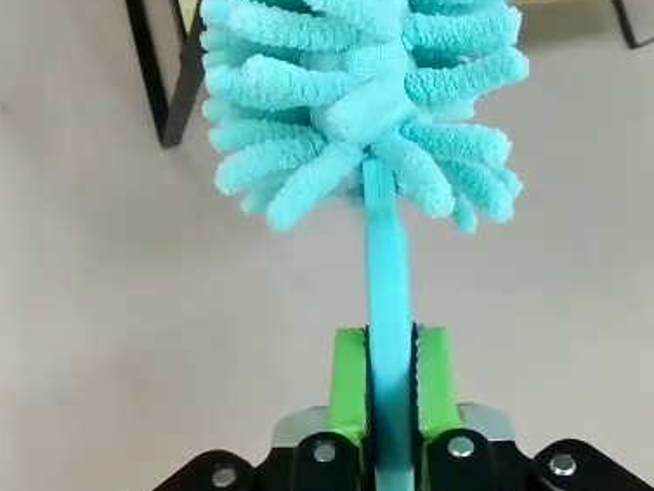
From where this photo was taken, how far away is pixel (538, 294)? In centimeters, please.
43.9 cm
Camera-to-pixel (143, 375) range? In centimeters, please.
35.6 cm
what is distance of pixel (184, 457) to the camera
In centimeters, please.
36.0 cm
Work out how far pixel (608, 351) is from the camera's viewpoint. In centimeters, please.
45.6 cm
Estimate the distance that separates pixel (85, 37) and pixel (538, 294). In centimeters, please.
35.4 cm
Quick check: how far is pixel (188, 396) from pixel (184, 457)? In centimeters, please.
3.8 cm
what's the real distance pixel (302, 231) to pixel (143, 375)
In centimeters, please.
13.1 cm
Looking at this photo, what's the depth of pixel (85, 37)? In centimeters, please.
35.4 cm
